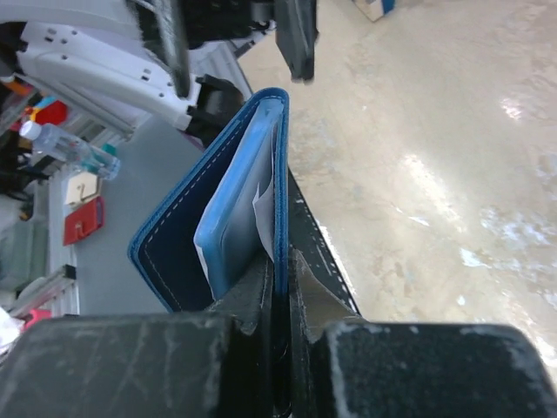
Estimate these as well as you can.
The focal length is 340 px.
The point at <257, 253> is at a depth of 132 mm.
Seen from the camera, the point at <488, 212> lies further off than the point at <281, 192> by about 272 mm.
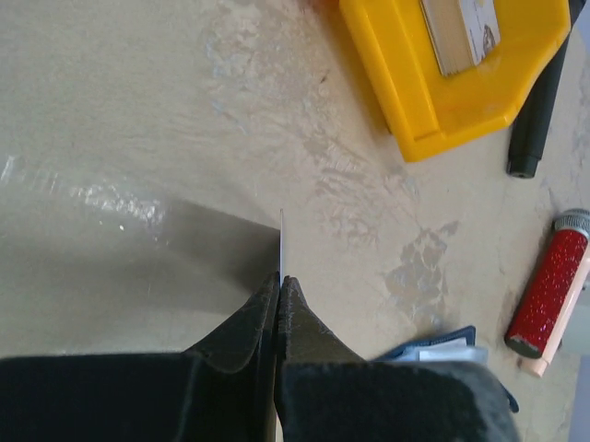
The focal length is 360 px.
The point at <166, 346> is at a depth of 177 mm.
Seen from the camera, the point at <205, 329> lies further off than the point at <341, 347> by about 112 mm.
